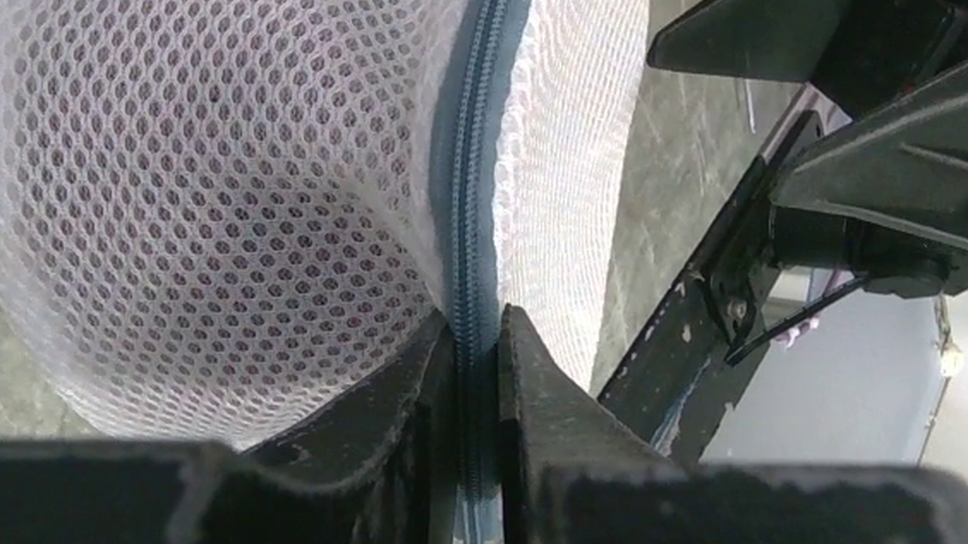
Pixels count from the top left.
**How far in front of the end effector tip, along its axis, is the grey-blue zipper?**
~0.6 cm.

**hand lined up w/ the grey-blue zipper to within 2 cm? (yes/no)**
No.

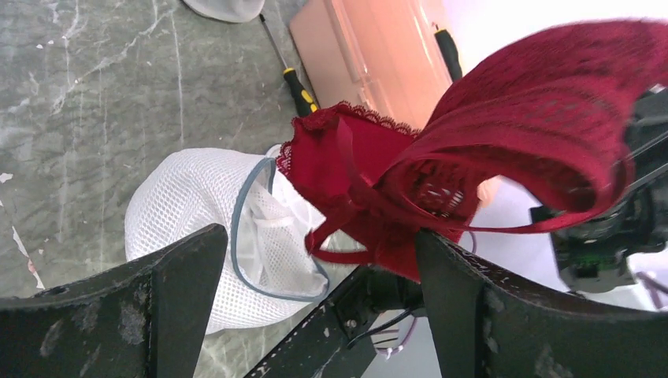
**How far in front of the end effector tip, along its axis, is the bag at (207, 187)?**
~10.3 cm.

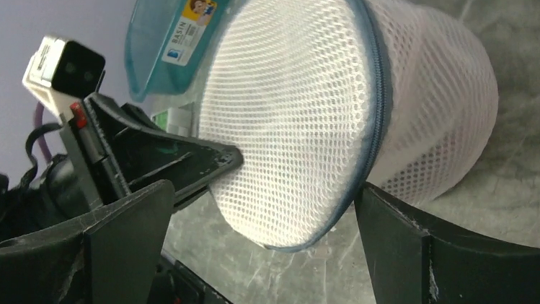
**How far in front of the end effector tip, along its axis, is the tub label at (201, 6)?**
~40.5 cm.

